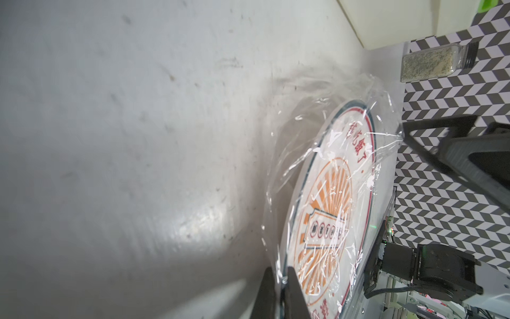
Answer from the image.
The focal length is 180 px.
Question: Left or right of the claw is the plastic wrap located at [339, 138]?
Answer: Confirmed: right.

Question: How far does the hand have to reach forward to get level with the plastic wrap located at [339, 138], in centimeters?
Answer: Approximately 5.8 cm.

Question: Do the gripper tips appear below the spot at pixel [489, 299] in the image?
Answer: No.

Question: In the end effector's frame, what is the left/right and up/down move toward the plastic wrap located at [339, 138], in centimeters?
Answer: It's 5.6 cm right and 4.5 cm up.

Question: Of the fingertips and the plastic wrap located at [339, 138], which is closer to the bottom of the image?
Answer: The fingertips are closer to the bottom edge than the plastic wrap located at [339, 138].

